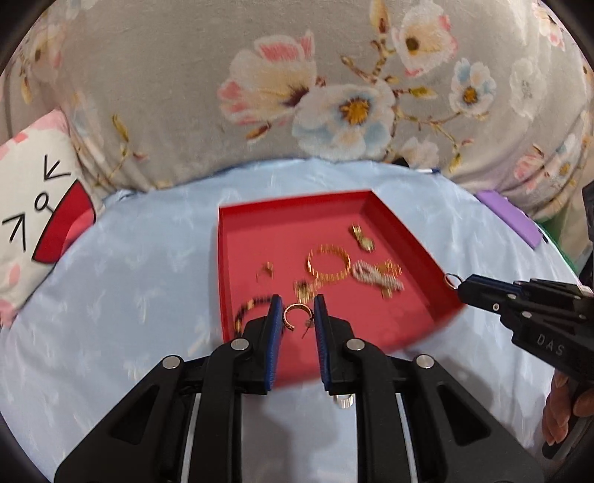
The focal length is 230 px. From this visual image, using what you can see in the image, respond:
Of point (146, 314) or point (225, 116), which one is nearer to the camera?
point (146, 314)

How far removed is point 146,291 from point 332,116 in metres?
0.442

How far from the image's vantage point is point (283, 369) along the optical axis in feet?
0.630

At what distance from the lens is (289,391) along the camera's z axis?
17.5 centimetres

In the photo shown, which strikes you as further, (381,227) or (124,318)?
(381,227)

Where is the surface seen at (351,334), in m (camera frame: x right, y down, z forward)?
(0.022, 0.038, 0.086)

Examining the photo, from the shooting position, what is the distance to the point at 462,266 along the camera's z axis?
298 mm

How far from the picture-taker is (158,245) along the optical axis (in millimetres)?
304

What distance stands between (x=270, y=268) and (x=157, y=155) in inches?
13.82

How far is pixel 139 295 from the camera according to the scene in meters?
0.241

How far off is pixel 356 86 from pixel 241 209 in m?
0.314

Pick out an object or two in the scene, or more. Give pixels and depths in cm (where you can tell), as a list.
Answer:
- red tray (404, 237): 28.9 cm
- gold bangle (329, 264)
- gold hoop earring (296, 315)

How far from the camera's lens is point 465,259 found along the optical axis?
1.021 ft

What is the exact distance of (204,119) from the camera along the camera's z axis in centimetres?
36.2

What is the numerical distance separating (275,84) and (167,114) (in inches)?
8.23

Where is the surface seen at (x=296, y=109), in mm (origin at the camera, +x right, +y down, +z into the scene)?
(-1, -250, 385)

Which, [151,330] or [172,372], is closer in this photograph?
[172,372]

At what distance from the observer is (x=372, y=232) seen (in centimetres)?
34.8
